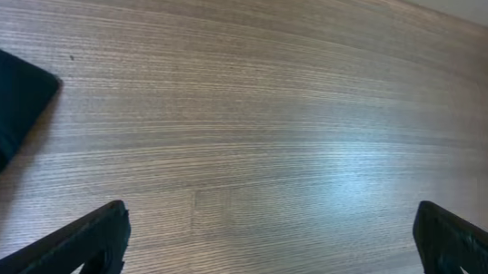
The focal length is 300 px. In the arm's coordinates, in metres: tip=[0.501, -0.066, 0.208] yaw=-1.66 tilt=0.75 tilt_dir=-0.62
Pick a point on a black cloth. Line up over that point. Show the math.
Black cloth: pixel (20, 86)
Going straight down, the gripper lands at: (178, 179)
Offset right in the image: about -0.129 m
Offset up in the image: about 0.076 m
Image right, in the arm's axes = (cos(yaw), sin(yaw)) = (cos(-1.66), sin(-1.66)) = (-0.089, -0.996)
Image up, in the arm's axes = (-sin(yaw), cos(yaw)) = (0.996, -0.089)
Move = offset right * image right + offset up * image up = -0.129 * (-0.089, -0.996) + 0.076 * (0.996, -0.089) = (0.087, 0.122) m
New position = tip + move = (0.501, -0.066) + (0.087, 0.122) = (0.588, 0.056) m
Length of the move = sqrt(0.087^2 + 0.122^2) = 0.150 m
Lined up before moving (within 0.02 m)? 0.150 >= 0.02, so no
